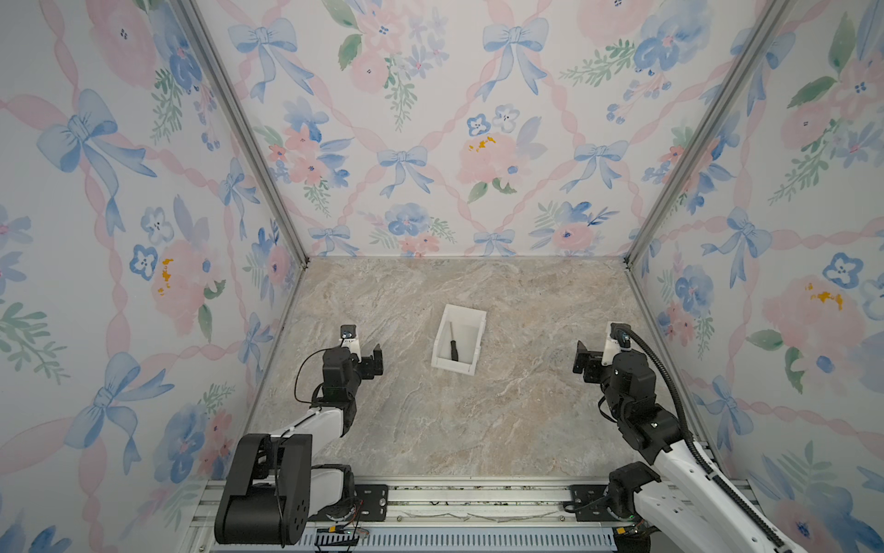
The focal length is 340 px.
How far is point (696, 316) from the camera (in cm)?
94.3
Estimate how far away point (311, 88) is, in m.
0.83
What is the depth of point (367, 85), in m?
0.83
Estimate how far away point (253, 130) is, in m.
0.90
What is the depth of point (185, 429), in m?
0.71
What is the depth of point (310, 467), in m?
0.47
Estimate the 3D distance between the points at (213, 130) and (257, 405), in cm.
70.1
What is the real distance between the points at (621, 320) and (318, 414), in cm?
89.7
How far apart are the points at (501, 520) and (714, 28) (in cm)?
114.7
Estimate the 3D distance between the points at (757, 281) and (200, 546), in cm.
131.0
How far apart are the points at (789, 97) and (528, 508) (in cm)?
100.3
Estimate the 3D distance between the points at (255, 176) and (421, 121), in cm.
49.2
